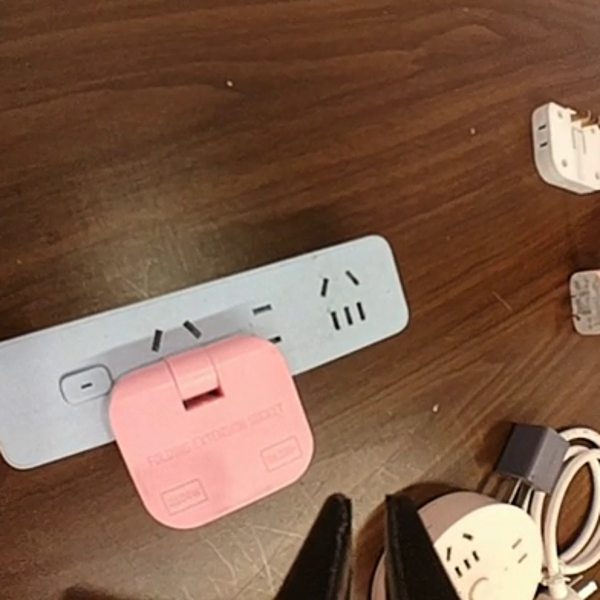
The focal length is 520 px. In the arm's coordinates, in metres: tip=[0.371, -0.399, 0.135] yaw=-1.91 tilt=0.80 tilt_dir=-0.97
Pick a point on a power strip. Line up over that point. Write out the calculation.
Power strip: at (325, 303)
Spot straight below the gripper: (243, 447)
Offset right in the image ≈ 0.039 m
Offset up in the image ≈ 0.053 m
Image right, in the arm's axes = (cos(yaw), sin(yaw)) = (cos(-1.91), sin(-1.91)) = (-0.333, -0.943)
Image up, in the arm's axes = (-sin(yaw), cos(yaw)) = (0.943, -0.333)
Move = offset right × image right + offset up × image up = 0.039 × (-0.333, -0.943) + 0.053 × (0.943, -0.333) = (0.037, -0.054) m
Target = tip + move = (0.371, -0.399) + (0.037, -0.054) = (0.408, -0.453) m
Length of the move = √(0.037² + (-0.054)²) = 0.065 m
Lined up before the move (within 0.02 m)? 0.065 ≥ 0.02, so no
